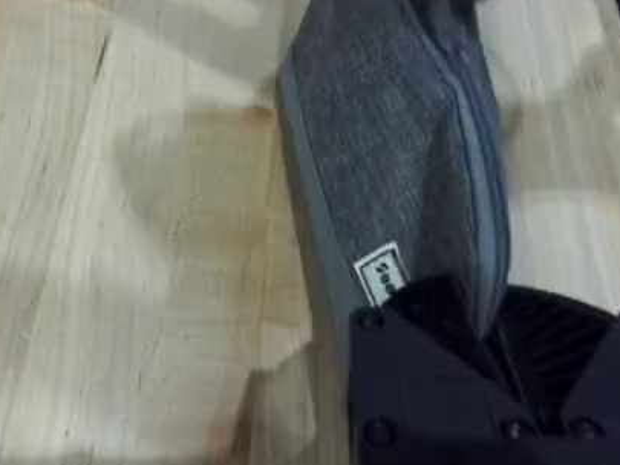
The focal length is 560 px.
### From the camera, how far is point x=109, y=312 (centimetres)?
It's roughly 24.1cm from the lens.

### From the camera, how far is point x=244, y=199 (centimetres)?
It's roughly 27.8cm from the lens.

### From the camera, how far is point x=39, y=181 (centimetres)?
It's roughly 25.5cm from the lens.

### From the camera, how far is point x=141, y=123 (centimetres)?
It's roughly 28.0cm from the lens.

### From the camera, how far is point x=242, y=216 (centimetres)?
It's roughly 27.4cm from the lens.

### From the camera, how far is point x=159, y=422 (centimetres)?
It's roughly 22.8cm from the lens.

